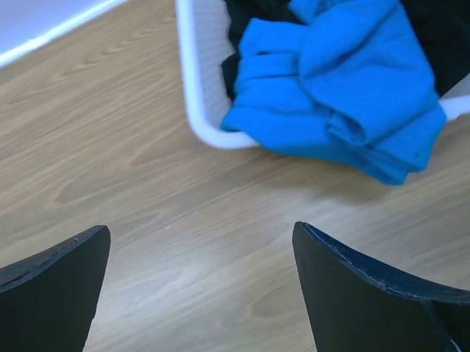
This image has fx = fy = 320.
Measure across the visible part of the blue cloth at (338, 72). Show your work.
Actual span: about 17.1 cm
Opposite edges: (240, 45), (437, 101)
Apparent span = sqrt((437 - 240)^2 + (101 - 45)^2) = 205 px
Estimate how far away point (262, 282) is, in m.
0.336
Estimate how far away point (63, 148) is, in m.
0.421
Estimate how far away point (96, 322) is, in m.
0.363
